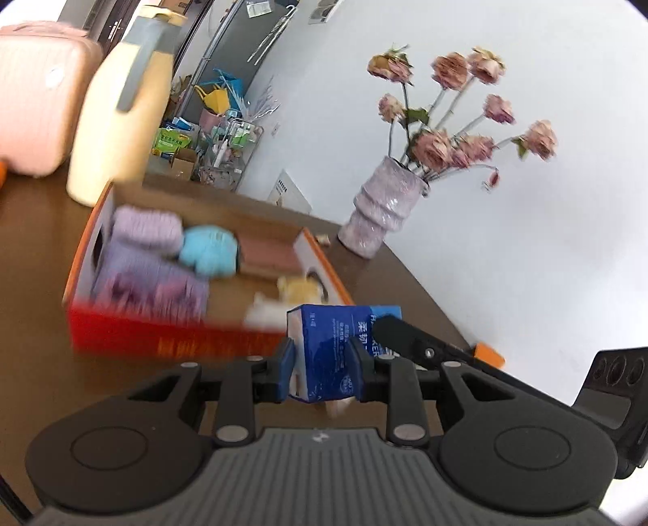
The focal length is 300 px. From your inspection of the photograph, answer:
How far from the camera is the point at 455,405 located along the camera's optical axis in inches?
2.82

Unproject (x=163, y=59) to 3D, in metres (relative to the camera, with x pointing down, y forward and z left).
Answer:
(-0.292, 0.300, 0.220)

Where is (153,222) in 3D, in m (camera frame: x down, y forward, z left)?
(-0.062, 0.350, 0.222)

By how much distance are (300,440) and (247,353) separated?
0.26 meters

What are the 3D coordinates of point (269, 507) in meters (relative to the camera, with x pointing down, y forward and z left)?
(0.039, 0.037, 0.009)

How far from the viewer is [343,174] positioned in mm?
1202

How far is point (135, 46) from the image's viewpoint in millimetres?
258

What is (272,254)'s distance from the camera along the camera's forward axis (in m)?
0.47

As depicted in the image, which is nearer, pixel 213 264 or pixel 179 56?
pixel 213 264

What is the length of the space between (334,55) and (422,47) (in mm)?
689

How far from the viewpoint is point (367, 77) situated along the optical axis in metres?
1.16

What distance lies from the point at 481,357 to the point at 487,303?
0.17 meters

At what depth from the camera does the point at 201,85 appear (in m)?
2.24

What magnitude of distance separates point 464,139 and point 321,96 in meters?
1.16

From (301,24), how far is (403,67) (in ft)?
7.56

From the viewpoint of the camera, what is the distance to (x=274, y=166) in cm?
172.0

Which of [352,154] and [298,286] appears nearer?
[298,286]

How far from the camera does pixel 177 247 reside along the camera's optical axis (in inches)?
14.52

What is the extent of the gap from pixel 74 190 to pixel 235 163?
181.9cm

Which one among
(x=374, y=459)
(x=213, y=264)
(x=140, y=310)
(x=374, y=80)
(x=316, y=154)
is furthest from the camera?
(x=316, y=154)

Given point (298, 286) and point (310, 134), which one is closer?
point (298, 286)

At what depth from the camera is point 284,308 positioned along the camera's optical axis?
352mm

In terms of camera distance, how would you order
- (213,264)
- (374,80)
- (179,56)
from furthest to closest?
(179,56) > (374,80) > (213,264)
